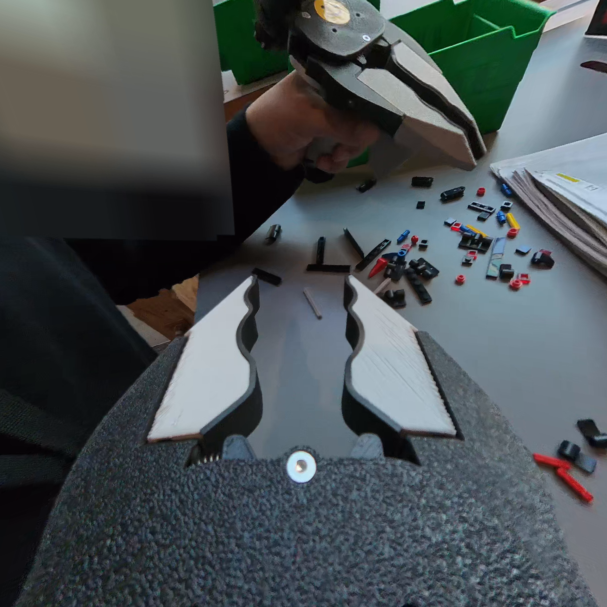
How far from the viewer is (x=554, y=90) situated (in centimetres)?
34.2

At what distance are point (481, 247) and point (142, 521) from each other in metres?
0.284

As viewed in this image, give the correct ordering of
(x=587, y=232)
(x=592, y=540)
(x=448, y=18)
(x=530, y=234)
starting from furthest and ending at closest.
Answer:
(x=448, y=18) → (x=530, y=234) → (x=587, y=232) → (x=592, y=540)

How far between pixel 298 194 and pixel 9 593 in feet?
1.370

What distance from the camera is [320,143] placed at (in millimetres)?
227

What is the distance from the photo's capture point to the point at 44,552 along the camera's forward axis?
43 mm

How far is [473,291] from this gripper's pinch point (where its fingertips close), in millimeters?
156

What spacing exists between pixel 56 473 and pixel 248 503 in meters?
0.209

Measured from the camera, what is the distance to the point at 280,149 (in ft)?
0.750

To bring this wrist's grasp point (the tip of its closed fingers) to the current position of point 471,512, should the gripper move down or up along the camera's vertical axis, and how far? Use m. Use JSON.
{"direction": "down", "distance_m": 0.051}

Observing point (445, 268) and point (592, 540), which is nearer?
point (592, 540)

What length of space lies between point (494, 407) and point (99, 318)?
0.299 m

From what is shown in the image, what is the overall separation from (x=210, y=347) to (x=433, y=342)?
0.077m

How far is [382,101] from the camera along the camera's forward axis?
16.3cm

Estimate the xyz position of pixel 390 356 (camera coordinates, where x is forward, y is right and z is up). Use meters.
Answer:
(0.084, 0.028, -0.017)

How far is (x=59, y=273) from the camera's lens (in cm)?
22.0

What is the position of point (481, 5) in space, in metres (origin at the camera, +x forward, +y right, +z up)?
(0.341, 0.239, 0.400)

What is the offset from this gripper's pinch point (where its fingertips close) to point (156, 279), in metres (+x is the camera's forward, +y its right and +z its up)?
(0.188, -0.197, 0.018)

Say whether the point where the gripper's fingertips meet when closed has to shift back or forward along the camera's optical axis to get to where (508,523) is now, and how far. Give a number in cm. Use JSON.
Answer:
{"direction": "back", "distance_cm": 10.5}

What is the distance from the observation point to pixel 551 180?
22.8cm

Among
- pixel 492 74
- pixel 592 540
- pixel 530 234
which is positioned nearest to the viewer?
pixel 592 540

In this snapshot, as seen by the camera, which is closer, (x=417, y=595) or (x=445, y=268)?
(x=417, y=595)

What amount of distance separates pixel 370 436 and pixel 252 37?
2.022ft

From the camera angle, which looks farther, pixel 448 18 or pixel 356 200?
pixel 448 18

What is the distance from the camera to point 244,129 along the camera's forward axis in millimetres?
226

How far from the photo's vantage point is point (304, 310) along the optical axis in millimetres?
250

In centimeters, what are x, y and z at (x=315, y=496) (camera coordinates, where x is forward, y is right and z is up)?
(4.8, 0.2, -3.6)
